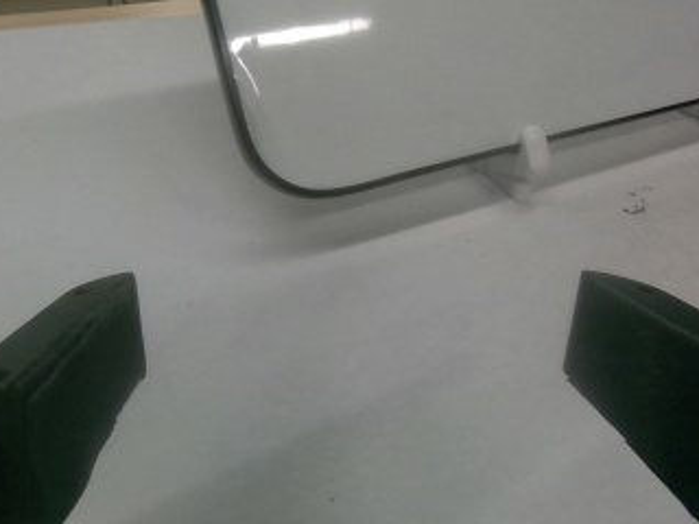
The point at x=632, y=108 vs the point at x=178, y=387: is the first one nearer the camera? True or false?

false

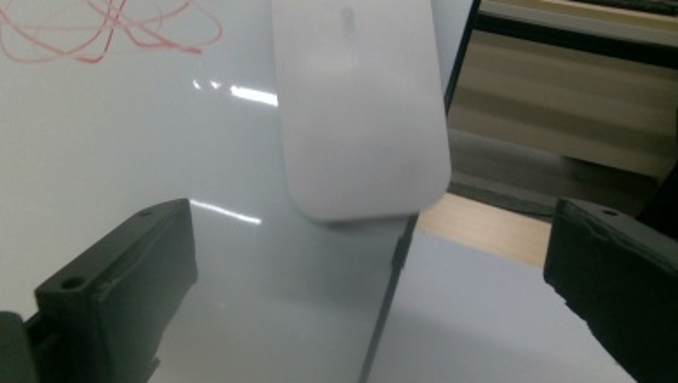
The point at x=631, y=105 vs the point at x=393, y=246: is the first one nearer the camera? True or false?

false

